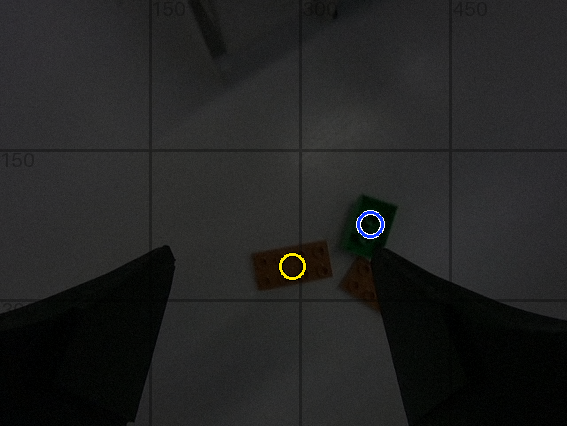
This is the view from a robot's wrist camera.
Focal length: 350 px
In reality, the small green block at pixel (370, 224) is 0.037 metres wide.
